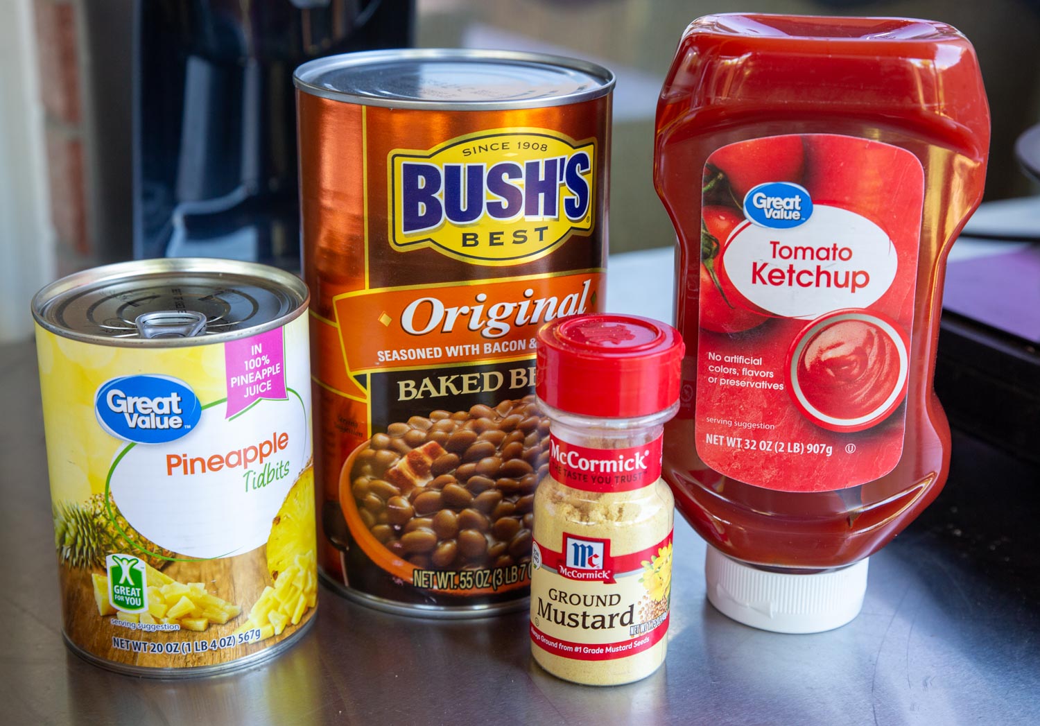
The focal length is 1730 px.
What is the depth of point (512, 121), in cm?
54.5
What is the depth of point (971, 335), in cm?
67.7
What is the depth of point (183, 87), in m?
0.751
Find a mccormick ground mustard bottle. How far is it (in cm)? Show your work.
Position in the image: (605, 499)
Opposite edges: (596, 684), (611, 315)
Size in the image = √((611 − 596)² + (684 − 315)²) = 369 px
True size ≈ 11.6 cm
Distance = focal length × true size / size in the image = 1730 × 11.6 / 369 = 54.4 cm
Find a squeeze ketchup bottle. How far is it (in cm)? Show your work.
Position in the image: (812, 293)
Opposite edges: (787, 630), (833, 19)
Size in the image = √((833 − 787)² + (630 − 19)²) = 613 px
True size ≈ 19.5 cm
Distance = focal length × true size / size in the image = 1730 × 19.5 / 613 = 55.0 cm
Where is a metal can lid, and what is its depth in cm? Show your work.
Position in the image: (453, 80)
Opposite edges: (293, 77), (611, 80)
Size in the image = √((611 − 293)² + (80 − 77)²) = 318 px
True size ≈ 10.8 cm
Distance = focal length × true size / size in the image = 1730 × 10.8 / 318 = 58.8 cm
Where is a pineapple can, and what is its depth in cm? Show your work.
Position in the image: (179, 462)
Opposite edges: (166, 259), (191, 674)
Size in the image = √((191 − 166)² + (674 − 259)²) = 416 px
True size ≈ 13.1 cm
Distance = focal length × true size / size in the image = 1730 × 13.1 / 416 = 54.5 cm
